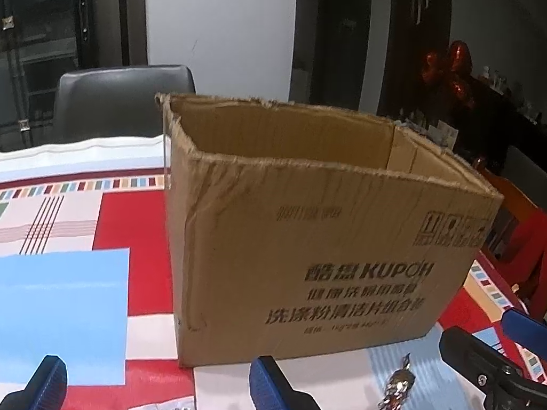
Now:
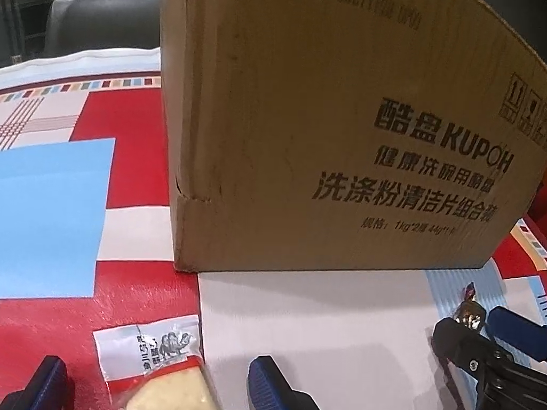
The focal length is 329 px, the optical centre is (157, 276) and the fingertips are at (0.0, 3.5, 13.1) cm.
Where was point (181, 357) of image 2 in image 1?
out of view
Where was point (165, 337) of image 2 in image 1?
out of view
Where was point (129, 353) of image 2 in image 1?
out of view
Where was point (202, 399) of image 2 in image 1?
out of view
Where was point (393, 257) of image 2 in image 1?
[335, 345]
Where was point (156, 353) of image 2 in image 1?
out of view
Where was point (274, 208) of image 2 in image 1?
[240, 331]
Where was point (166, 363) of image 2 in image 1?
out of view
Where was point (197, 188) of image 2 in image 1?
[191, 324]
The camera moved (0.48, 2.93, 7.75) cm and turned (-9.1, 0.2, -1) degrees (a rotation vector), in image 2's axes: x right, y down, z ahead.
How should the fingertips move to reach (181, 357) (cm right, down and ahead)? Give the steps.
In image 1: out of view, so can't triangulate
Estimated depth ~ 12.3 cm
Right of the camera = (x - centre x) * depth / focal length = (181 - 157) * 12.3 / 329 = 0.9 cm
Down from the camera = (y - centre y) * depth / focal length = (357 - 276) * 12.3 / 329 = 3.0 cm
Offset = (right, down, depth) - fingertips = (0.9, 3.0, 12.3) - (0.0, 3.5, 13.1) = (0.9, -0.5, -0.8) cm
Would the fingertips close on that exact spot? yes
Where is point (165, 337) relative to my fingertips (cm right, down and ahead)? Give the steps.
In image 1: out of view, so can't triangulate
Estimated depth ~ 12.8 cm
Right of the camera = (x - centre x) * depth / focal length = (165 - 157) * 12.8 / 329 = 0.3 cm
Down from the camera = (y - centre y) * depth / focal length = (337 - 276) * 12.8 / 329 = 2.4 cm
Offset = (right, down, depth) - fingertips = (0.3, 2.4, 12.8) - (0.0, 3.5, 13.1) = (0.3, -1.1, -0.3) cm
Would the fingertips close on that exact spot? maybe
